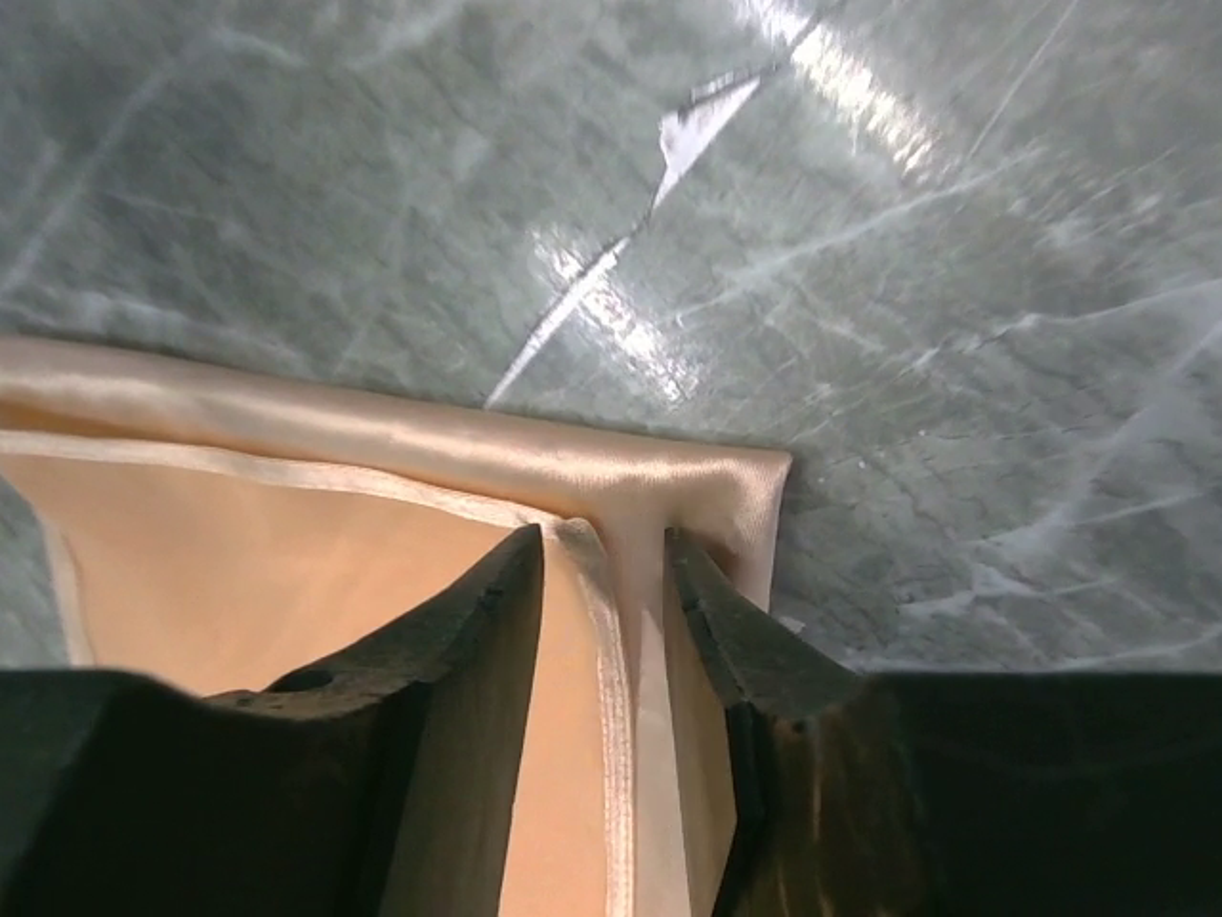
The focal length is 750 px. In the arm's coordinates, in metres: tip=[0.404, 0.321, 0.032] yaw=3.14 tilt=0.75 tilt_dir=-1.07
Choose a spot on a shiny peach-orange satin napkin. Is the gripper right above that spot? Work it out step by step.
Shiny peach-orange satin napkin: at (239, 520)
Going straight down, the gripper lands at: (619, 533)
Offset right in the image ≈ -0.115 m
Offset up in the image ≈ -0.013 m
Image right, in the arm's axes = (cos(yaw), sin(yaw)) = (cos(3.14), sin(3.14)) = (-1.000, 0.002)
Image up, in the arm's axes = (-sin(yaw), cos(yaw)) = (-0.002, -1.000)
Move = offset right × image right + offset up × image up = -0.115 × (-1.000, 0.002) + (-0.013) × (-0.002, -1.000) = (0.115, 0.013) m
New position = tip + move = (0.404, 0.321) + (0.115, 0.013) = (0.519, 0.334) m
Length of the move = √(0.115² + 0.013²) = 0.116 m
Lined up (within 0.02 m)? 0.116 ≥ 0.02, so no
